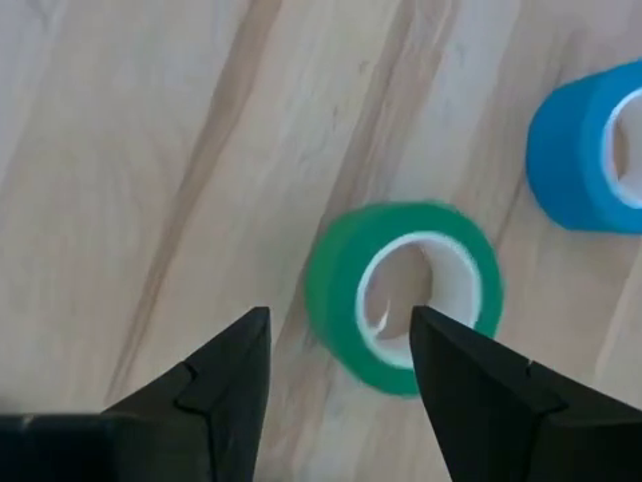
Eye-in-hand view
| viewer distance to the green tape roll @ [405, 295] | 0.162 meters |
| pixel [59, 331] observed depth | 0.127 meters |
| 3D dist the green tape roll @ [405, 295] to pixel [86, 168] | 0.115 meters |
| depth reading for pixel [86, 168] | 0.126 meters |
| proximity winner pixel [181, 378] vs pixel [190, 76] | pixel [181, 378] |
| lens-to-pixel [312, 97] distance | 0.146 meters |
